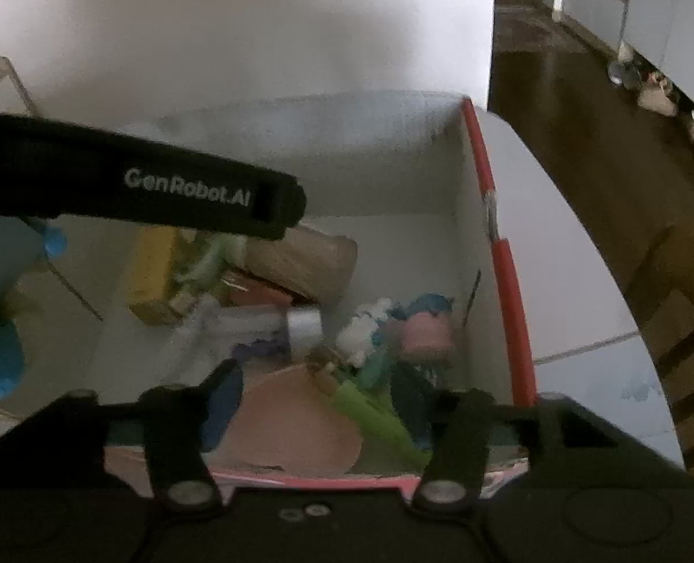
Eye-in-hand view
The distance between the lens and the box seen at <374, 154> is 27 cm.
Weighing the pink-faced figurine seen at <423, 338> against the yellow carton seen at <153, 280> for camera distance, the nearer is the pink-faced figurine.
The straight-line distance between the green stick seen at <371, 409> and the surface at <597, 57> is 251 cm.
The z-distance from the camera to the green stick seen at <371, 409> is 20 cm.
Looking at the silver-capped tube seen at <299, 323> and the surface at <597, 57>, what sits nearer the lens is the silver-capped tube seen at <299, 323>.
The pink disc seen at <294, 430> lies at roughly 22 cm from the camera.
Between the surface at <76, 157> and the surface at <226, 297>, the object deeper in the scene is the surface at <226, 297>.
